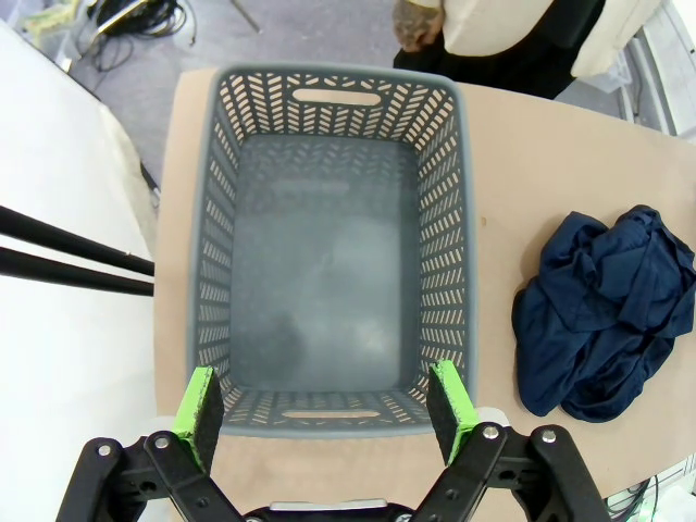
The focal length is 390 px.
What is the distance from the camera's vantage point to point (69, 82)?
99.7 centimetres

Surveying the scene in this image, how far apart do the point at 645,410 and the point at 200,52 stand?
69.07 inches

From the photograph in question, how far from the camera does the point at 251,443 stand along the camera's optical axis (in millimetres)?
388

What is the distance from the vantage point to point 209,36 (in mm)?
1367

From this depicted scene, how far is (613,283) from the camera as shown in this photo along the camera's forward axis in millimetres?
390

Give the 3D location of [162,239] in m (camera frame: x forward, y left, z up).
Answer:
(0.403, 0.205, 0.027)

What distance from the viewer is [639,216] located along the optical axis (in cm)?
40.6

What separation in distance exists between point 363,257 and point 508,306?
183 mm

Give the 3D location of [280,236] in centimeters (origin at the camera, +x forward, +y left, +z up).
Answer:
(41.5, 7.2, 2.9)

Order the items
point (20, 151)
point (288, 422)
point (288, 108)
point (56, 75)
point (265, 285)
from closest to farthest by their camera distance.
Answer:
1. point (288, 422)
2. point (288, 108)
3. point (265, 285)
4. point (20, 151)
5. point (56, 75)

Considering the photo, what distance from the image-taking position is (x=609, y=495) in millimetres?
429

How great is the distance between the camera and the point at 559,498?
73 mm

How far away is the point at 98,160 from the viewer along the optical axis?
106.2 centimetres

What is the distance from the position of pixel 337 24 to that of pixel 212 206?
57.00 inches

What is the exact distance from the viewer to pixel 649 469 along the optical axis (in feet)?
1.45

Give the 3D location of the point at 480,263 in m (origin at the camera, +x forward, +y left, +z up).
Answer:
(0.443, -0.153, 0.000)

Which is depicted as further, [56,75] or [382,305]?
[56,75]

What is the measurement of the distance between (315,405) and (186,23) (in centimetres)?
167.3

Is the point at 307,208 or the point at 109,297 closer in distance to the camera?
the point at 307,208

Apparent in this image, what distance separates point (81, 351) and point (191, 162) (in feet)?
1.57

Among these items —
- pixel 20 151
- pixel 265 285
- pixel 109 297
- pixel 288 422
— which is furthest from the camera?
pixel 109 297

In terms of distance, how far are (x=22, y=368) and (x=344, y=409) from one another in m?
0.51

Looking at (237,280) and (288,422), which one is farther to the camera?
(237,280)
